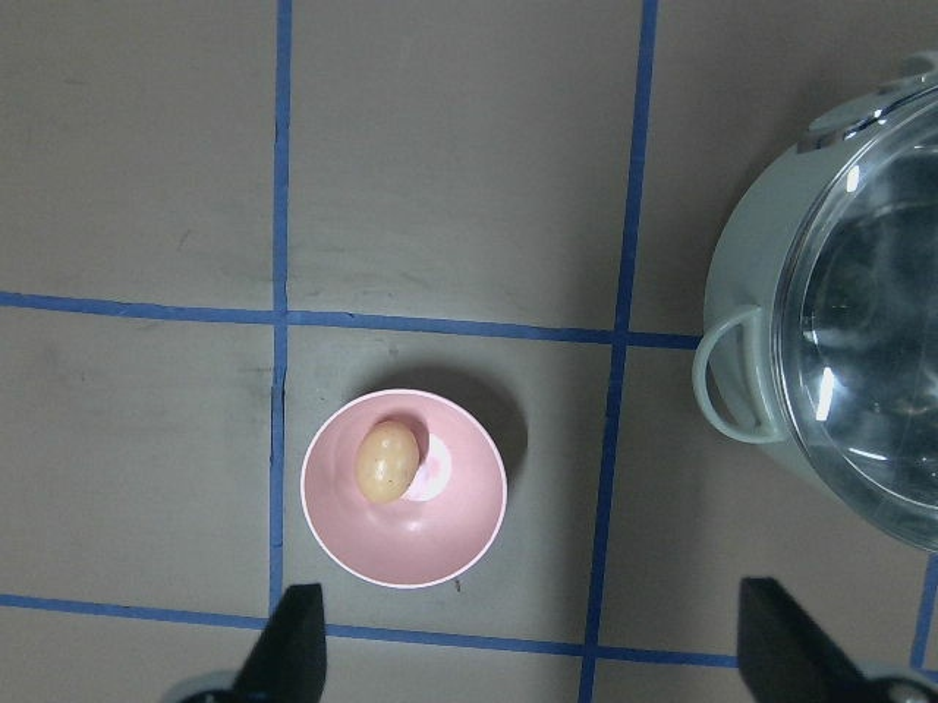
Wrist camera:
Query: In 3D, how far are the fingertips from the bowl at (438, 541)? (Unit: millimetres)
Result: 321 mm.
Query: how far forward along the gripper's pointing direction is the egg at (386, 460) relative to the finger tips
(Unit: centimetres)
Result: 29.0 cm.
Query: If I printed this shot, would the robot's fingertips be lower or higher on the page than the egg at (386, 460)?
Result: Lower.
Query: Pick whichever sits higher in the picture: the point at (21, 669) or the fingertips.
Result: The fingertips.
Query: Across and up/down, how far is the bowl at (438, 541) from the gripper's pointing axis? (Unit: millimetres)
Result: Left by 36 mm, down by 105 mm.
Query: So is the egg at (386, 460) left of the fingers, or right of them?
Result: Left.
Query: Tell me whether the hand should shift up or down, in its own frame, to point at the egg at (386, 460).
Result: Down.
